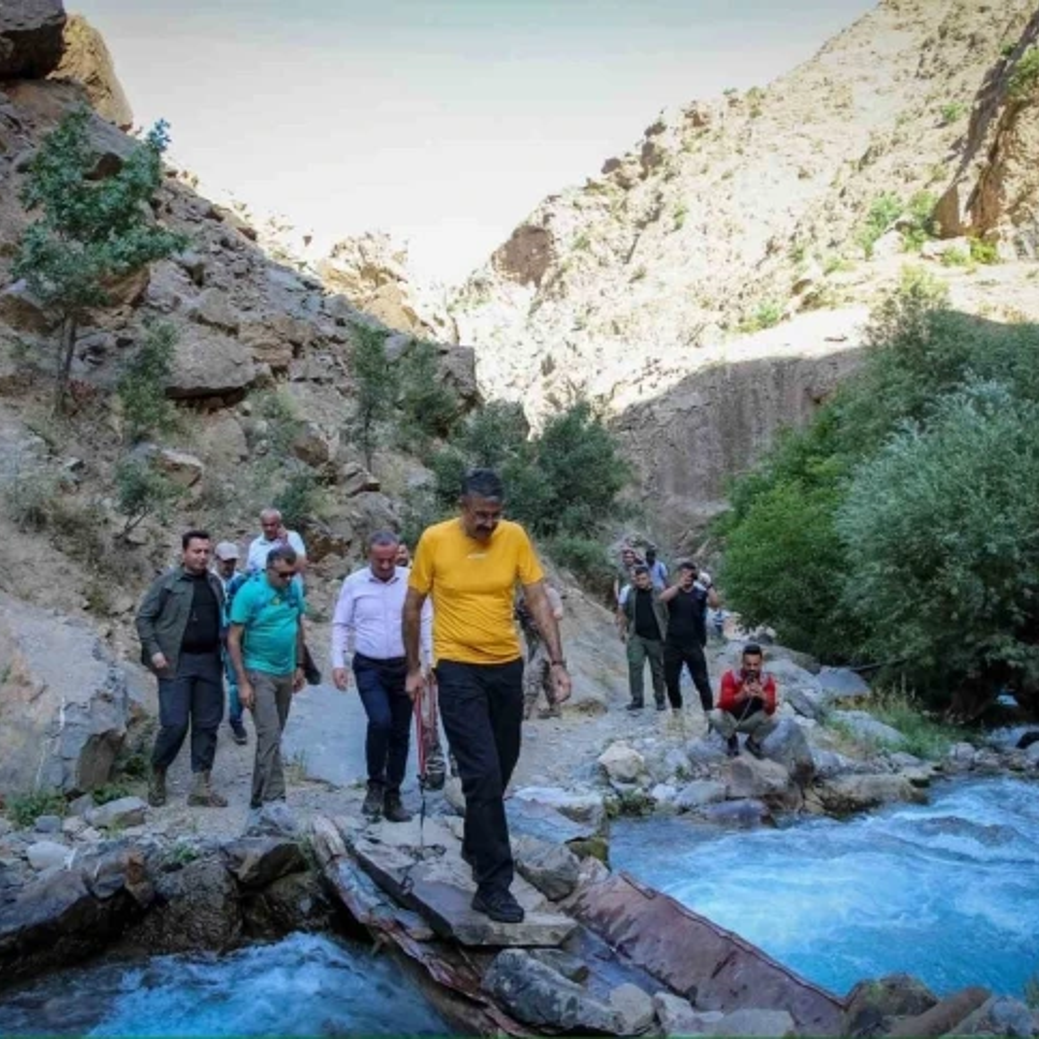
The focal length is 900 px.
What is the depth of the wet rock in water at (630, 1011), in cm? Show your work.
Edge pixels: (630, 982), (630, 1035)
True size ≈ 23.4 cm
Size in the image = 1035 - 982 = 53 px
Depth = focal length × true size / size in the image = 900 × 23.4 / 53 = 397.4 cm
